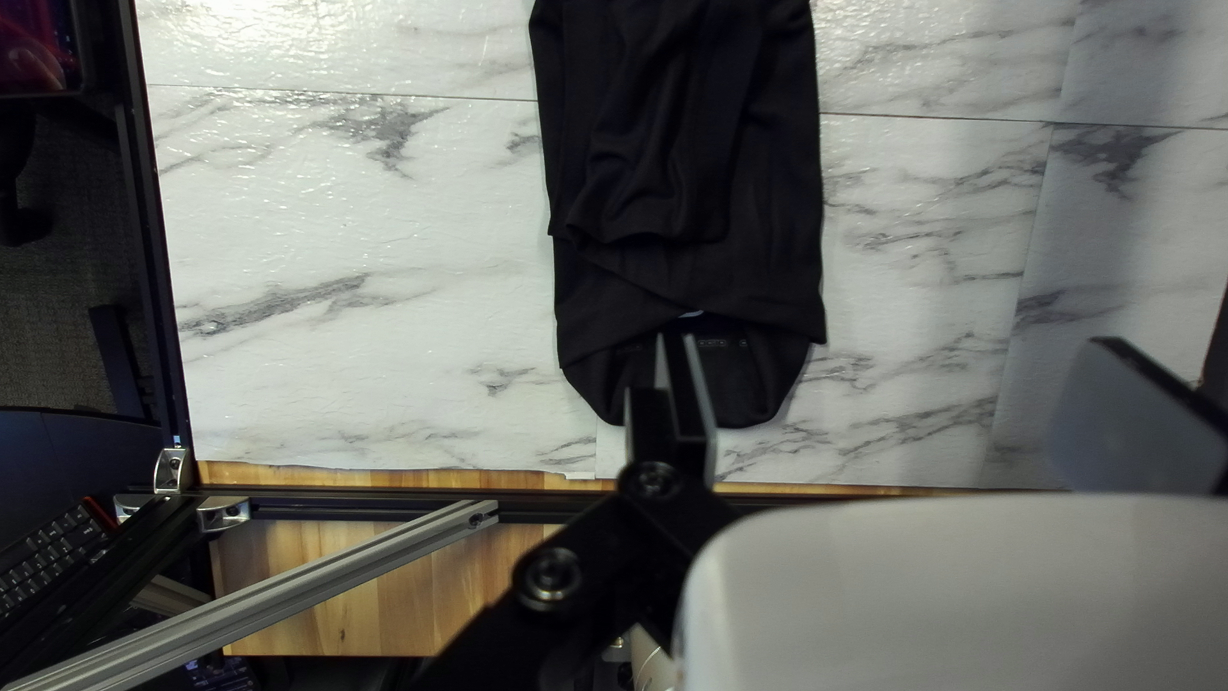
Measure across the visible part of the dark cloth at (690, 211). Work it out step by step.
Actual size ≈ 18.6 cm
Endpoints: (551, 217), (821, 206)
Size in pixels = √((821 − 551)² + (217 − 206)²) = 270 px
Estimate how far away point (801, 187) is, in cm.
46.0
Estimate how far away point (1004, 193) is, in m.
0.477
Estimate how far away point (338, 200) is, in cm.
46.6
